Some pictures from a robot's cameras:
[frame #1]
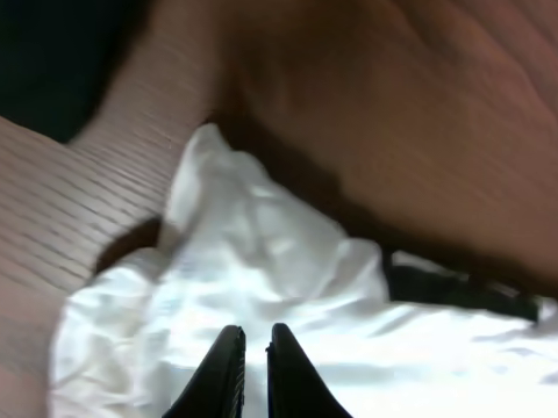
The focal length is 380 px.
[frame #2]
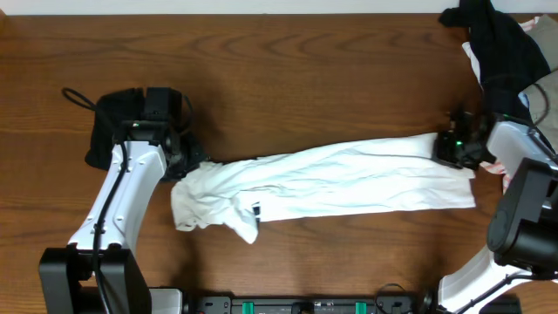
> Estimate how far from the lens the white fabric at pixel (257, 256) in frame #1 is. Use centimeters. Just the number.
16.9
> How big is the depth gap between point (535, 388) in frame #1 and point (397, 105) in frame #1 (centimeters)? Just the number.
6.3
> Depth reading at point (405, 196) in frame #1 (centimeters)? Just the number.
18.7
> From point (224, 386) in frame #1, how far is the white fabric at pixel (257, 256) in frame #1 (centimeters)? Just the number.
10.7
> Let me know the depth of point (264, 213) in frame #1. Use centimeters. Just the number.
16.9
